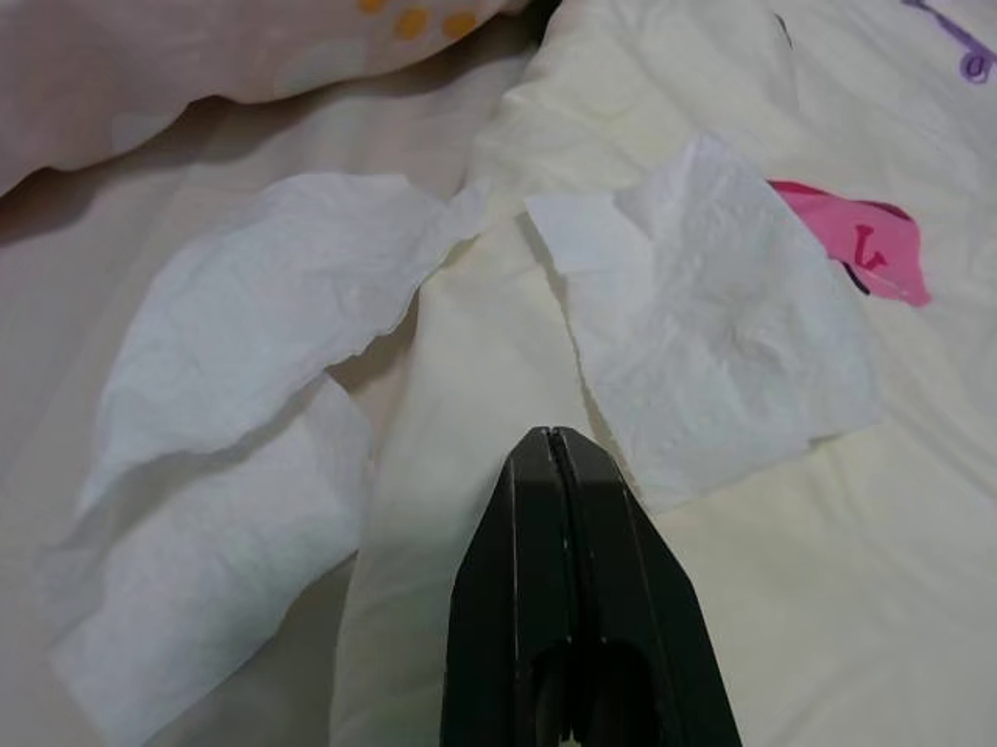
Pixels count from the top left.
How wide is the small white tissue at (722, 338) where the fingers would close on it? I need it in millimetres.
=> 64 millimeters
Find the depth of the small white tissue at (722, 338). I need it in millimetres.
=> 151 millimeters
